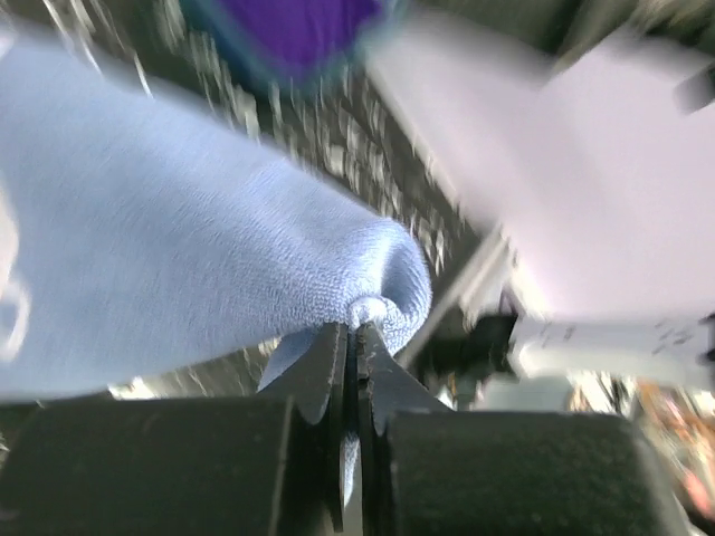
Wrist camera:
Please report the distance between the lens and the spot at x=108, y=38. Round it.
46 centimetres
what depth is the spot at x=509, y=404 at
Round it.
75 centimetres
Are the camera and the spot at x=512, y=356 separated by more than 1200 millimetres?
no
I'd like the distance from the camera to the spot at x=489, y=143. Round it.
75 centimetres
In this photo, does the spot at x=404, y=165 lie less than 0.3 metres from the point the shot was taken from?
no
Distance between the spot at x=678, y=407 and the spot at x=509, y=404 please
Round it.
79 centimetres
